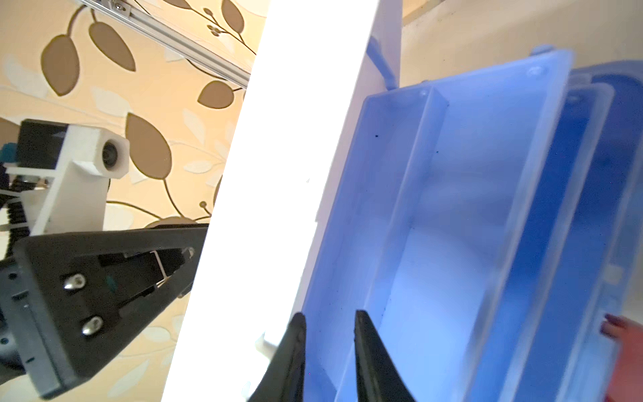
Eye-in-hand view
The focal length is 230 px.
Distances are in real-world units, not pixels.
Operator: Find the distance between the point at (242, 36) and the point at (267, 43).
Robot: 20.8 in
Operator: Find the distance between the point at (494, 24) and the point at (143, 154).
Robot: 27.6 in
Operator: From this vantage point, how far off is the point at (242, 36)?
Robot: 19.8 in
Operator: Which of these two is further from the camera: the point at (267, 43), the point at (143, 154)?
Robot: The point at (143, 154)
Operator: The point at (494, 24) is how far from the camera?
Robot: 9.4 in
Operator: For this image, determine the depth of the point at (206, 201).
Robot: 24.9 in
